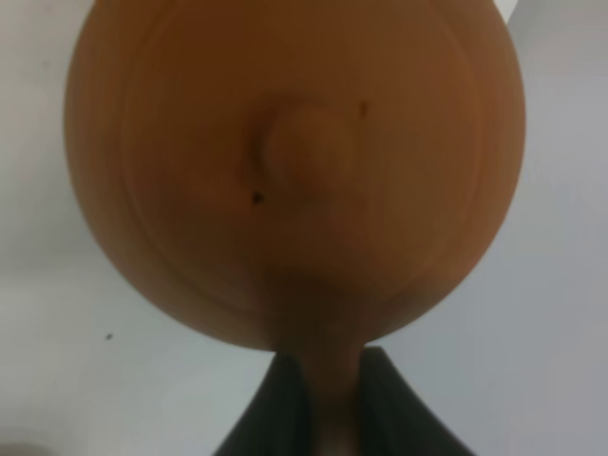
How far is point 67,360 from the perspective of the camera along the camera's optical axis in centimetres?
22.5

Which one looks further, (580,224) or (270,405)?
(580,224)

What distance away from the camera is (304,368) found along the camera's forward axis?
0.108m

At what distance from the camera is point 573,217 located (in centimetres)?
41.8

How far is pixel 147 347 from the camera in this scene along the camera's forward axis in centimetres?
25.7

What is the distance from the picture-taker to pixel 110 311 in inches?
8.93

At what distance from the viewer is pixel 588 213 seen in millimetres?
412

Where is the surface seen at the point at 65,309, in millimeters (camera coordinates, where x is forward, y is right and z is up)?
(209, -86, -29)

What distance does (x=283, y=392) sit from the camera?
9.6 cm

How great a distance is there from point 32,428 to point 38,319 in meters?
0.059

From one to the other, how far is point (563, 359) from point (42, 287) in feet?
1.197

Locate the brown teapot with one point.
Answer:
[295,161]

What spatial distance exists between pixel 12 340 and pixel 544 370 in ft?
1.201

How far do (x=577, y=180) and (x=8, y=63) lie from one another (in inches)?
14.87

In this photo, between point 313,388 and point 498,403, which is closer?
point 313,388

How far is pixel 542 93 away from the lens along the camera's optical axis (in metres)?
0.421

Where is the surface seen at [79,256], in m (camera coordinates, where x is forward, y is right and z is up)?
(0.200, -0.078, -0.010)

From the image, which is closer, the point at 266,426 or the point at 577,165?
the point at 266,426
